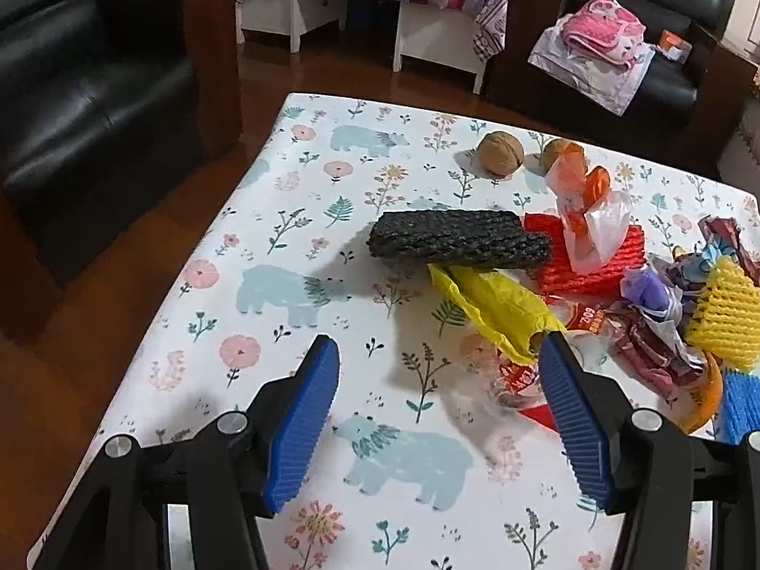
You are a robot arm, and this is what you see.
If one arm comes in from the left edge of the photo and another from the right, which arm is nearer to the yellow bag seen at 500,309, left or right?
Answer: right
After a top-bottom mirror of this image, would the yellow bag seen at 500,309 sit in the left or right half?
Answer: right
